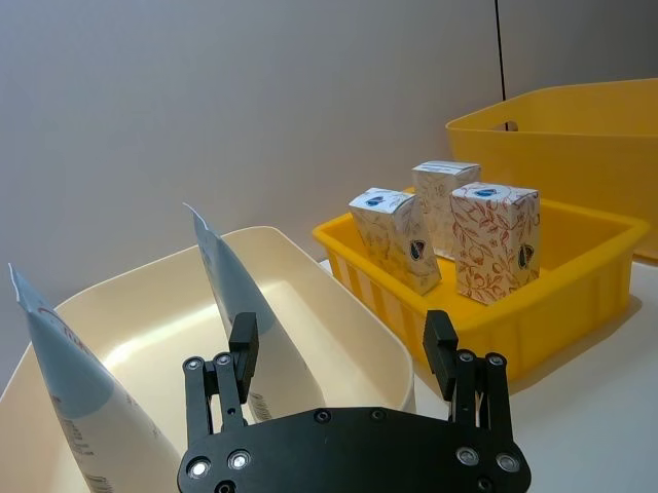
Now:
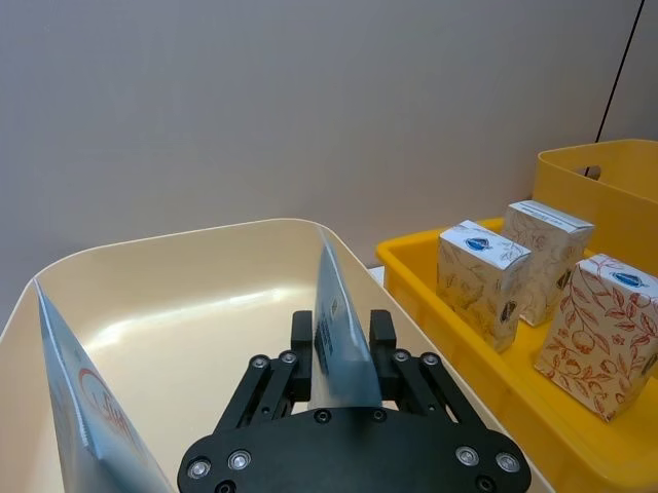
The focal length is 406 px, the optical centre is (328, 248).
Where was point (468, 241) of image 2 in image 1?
[368, 202]
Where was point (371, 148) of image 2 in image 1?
[296, 156]
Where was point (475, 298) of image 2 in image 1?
[387, 246]
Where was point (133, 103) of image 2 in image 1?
[96, 168]
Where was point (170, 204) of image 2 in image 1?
[144, 239]
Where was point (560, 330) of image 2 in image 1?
[461, 252]
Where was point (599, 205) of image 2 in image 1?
[495, 149]
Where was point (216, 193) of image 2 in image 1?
[179, 222]
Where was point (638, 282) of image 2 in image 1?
[493, 192]
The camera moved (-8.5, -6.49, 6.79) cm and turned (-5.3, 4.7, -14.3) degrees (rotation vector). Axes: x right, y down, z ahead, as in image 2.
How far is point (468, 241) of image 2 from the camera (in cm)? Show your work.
Match in image 1: (368, 202)
Lens distortion: small
Without the rotation = (368, 202) rotated by (5.3, -4.7, 14.3) degrees = (350, 172)
Parallax in x = 350 - 468 = -118 px
Pixels from centre = 350 - 328 = 22 px
Depth = (focal length * move right - pixels from centre * move ahead) / parallax = (406 * (-8.5) - 22 * 6.79) / (-118) = (-3451 - 149.38) / (-118) = -3600.38 / (-118) = 30.5 cm
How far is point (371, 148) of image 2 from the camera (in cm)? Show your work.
Match in image 1: (296, 156)
Lens distortion: small
Without the rotation = (296, 156) rotated by (5.3, -4.7, 14.3) degrees = (291, 106)
Parallax in x = 291 - 371 = -80 px
Pixels from centre = 291 - 328 = -37 px
Depth = (focal length * move right - pixels from centre * move ahead) / parallax = (406 * (-8.5) - (-37) * 6.79) / (-80) = (-3451 - (-251.23)) / (-80) = -3199.77 / (-80) = 40.0 cm
